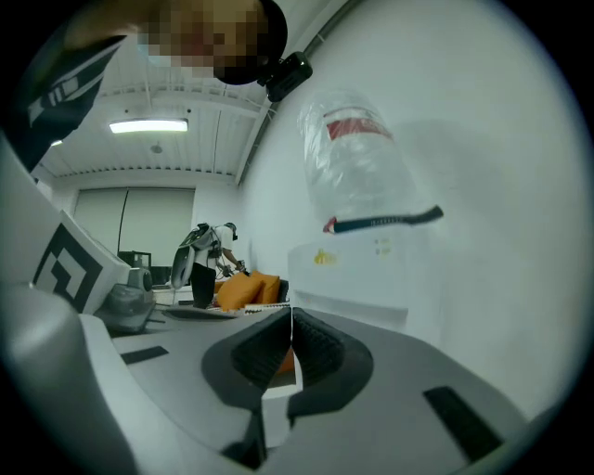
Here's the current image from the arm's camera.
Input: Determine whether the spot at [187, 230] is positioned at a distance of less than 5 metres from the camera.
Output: yes
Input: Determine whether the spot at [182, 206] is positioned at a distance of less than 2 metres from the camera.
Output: no
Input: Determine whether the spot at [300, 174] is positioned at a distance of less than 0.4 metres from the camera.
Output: no
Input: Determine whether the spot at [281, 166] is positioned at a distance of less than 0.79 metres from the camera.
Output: no
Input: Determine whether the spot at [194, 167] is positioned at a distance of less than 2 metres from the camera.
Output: no
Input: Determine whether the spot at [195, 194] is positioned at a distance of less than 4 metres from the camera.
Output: yes
